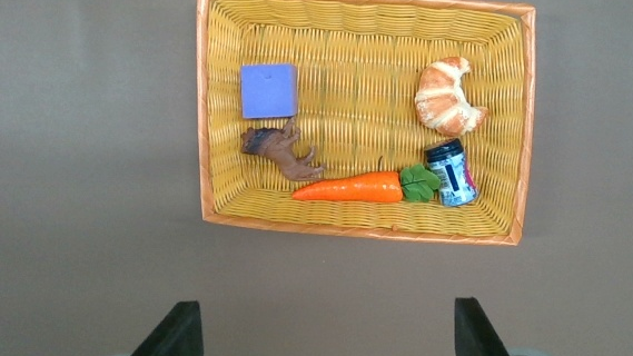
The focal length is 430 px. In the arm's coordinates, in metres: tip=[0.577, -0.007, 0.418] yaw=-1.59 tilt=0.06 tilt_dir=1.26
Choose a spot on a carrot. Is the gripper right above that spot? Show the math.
Carrot: pixel (379, 186)
Going straight down, the gripper lands at: (366, 163)
Error right in the picture ≈ 0.017 m
Error up in the picture ≈ -0.026 m
Picture right, in the arm's axes = (cos(yaw), sin(yaw)) = (cos(-1.59), sin(-1.59)) = (-0.019, -1.000)
Picture up, in the arm's axes = (-sin(yaw), cos(yaw)) = (1.000, -0.019)
Move = error right × picture right + error up × picture up = 0.017 × (-0.019, -1.000) + (-0.026) × (1.000, -0.019) = (-0.026, -0.017) m
New position = tip + move = (0.577, -0.007) + (-0.026, -0.017) = (0.551, -0.024) m
Length of the move = √((-0.026)² + (-0.017)²) = 0.031 m
Lined up (within 0.02 m)? 0.031 ≥ 0.02, so no
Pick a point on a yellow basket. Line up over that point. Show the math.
Yellow basket: pixel (359, 49)
Going straight down, the gripper lands at: (366, 163)
Error right in the picture ≈ -0.007 m
Error up in the picture ≈ 0.148 m
Picture right, in the arm's axes = (cos(yaw), sin(yaw)) = (cos(-1.59), sin(-1.59)) = (-0.019, -1.000)
Picture up, in the arm's axes = (-sin(yaw), cos(yaw)) = (1.000, -0.019)
Move = error right × picture right + error up × picture up = -0.007 × (-0.019, -1.000) + 0.148 × (1.000, -0.019) = (0.148, 0.004) m
New position = tip + move = (0.577, -0.007) + (0.148, 0.004) = (0.725, -0.003) m
Length of the move = √(0.148² + 0.004²) = 0.148 m
Lined up before moving (within 0.02 m)? 0.148 ≥ 0.02, so no
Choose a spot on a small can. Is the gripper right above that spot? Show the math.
Small can: pixel (446, 157)
Going straight down, the gripper lands at: (366, 163)
Error right in the picture ≈ 0.100 m
Error up in the picture ≈ 0.013 m
Picture right, in the arm's axes = (cos(yaw), sin(yaw)) = (cos(-1.59), sin(-1.59)) = (-0.019, -1.000)
Picture up, in the arm's axes = (-sin(yaw), cos(yaw)) = (1.000, -0.019)
Move = error right × picture right + error up × picture up = 0.100 × (-0.019, -1.000) + 0.013 × (1.000, -0.019) = (0.011, -0.100) m
New position = tip + move = (0.577, -0.007) + (0.011, -0.100) = (0.588, -0.107) m
Length of the move = √(0.011² + (-0.100)²) = 0.101 m
Lined up (within 0.02 m)? 0.101 ≥ 0.02, so no
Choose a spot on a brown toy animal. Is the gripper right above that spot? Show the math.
Brown toy animal: pixel (273, 144)
Going straight down, the gripper lands at: (366, 163)
Error right in the picture ≈ -0.117 m
Error up in the picture ≈ 0.029 m
Picture right, in the arm's axes = (cos(yaw), sin(yaw)) = (cos(-1.59), sin(-1.59)) = (-0.019, -1.000)
Picture up, in the arm's axes = (-sin(yaw), cos(yaw)) = (1.000, -0.019)
Move = error right × picture right + error up × picture up = -0.117 × (-0.019, -1.000) + 0.029 × (1.000, -0.019) = (0.031, 0.116) m
New position = tip + move = (0.577, -0.007) + (0.031, 0.116) = (0.608, 0.109) m
Length of the move = √(0.031² + 0.116²) = 0.120 m
Lined up (within 0.02 m)? 0.120 ≥ 0.02, so no
